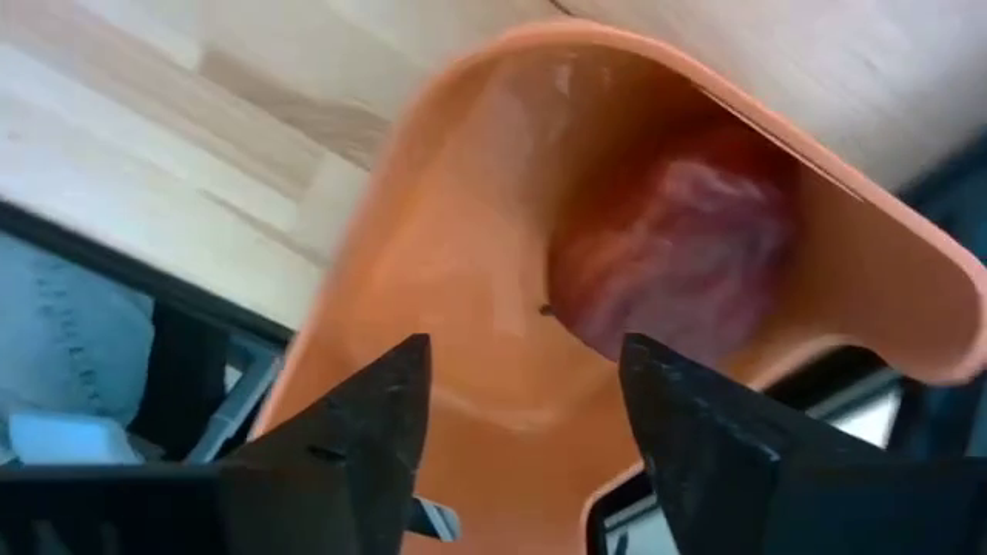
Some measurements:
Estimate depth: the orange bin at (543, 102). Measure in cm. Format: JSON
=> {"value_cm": 15.5}
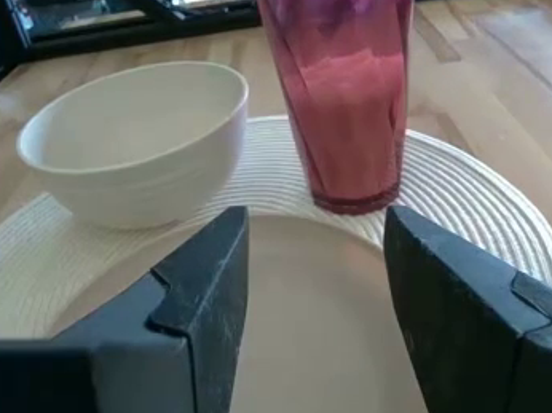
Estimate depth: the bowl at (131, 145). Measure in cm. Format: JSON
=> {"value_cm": 40.5}
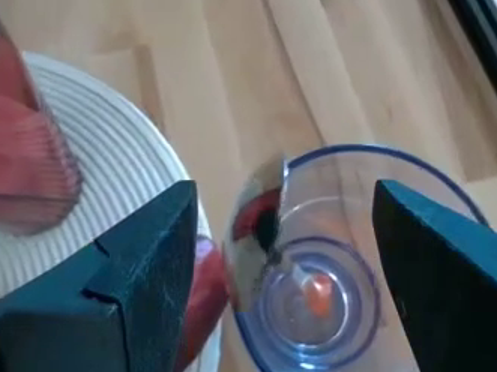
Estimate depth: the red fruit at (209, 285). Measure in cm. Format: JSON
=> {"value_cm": 23.9}
